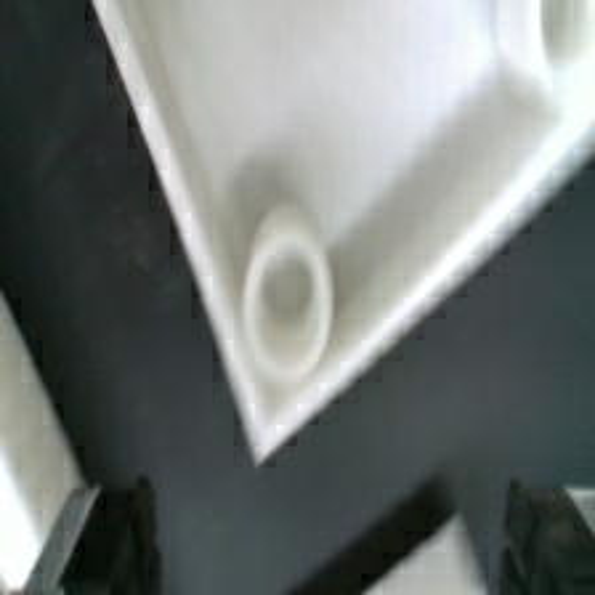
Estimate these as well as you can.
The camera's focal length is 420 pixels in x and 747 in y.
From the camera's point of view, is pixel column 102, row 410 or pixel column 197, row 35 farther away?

Pixel column 102, row 410.

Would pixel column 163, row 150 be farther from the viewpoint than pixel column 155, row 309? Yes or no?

No.

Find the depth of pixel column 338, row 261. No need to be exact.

18 centimetres.

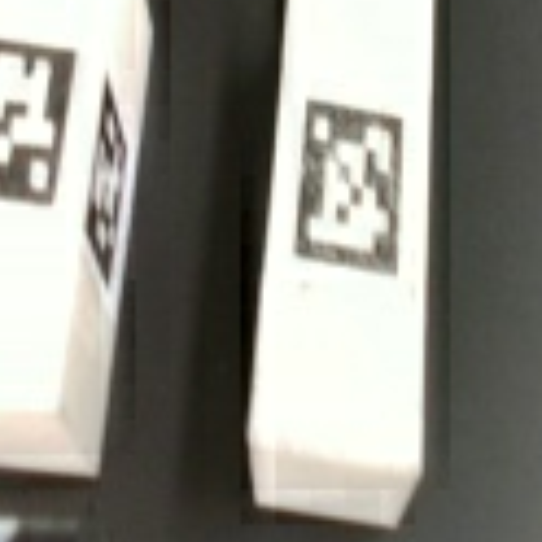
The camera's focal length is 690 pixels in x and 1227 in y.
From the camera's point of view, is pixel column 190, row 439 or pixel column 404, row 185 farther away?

Pixel column 190, row 439.

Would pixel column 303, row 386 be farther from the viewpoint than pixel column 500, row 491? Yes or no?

No.

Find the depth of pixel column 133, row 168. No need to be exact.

16 centimetres.

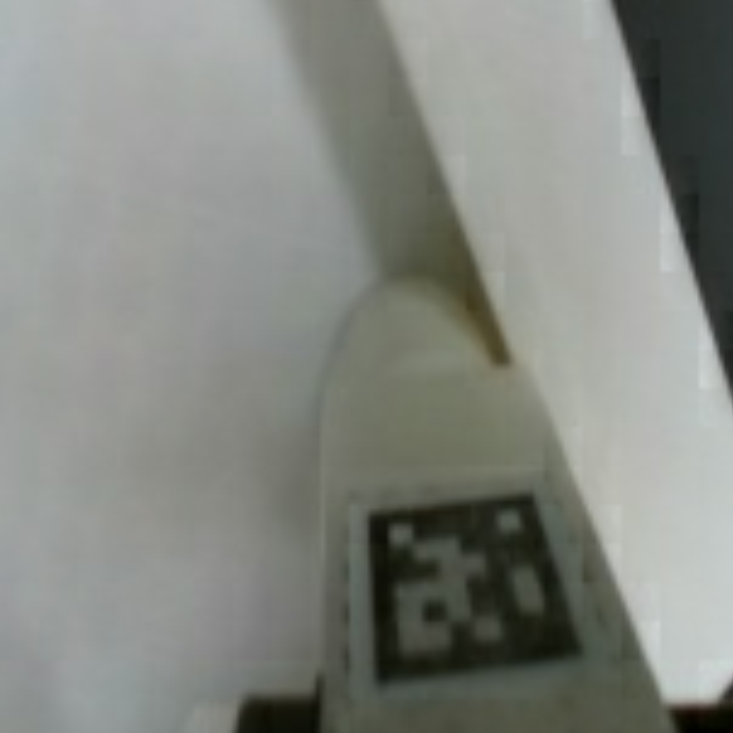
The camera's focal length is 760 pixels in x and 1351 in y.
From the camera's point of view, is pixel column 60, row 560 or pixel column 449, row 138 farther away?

Pixel column 60, row 560.

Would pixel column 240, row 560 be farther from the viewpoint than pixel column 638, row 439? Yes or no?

Yes.

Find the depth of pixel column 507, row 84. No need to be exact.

11 centimetres.

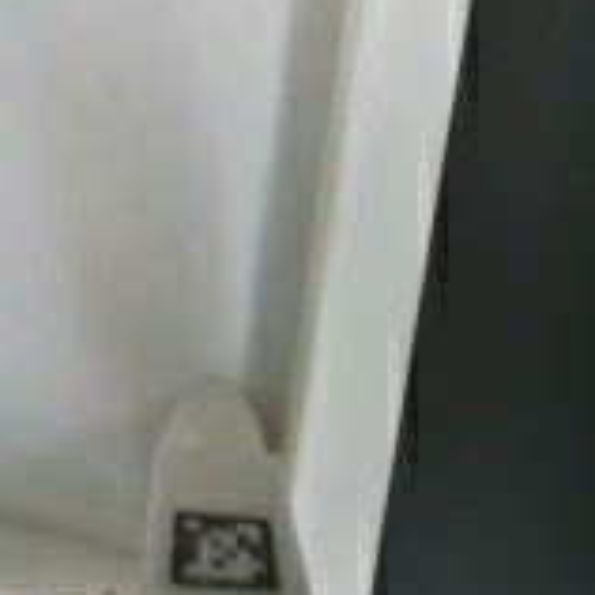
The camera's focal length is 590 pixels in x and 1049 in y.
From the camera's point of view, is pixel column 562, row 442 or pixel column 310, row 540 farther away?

Pixel column 562, row 442.

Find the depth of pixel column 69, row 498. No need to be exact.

18 centimetres.

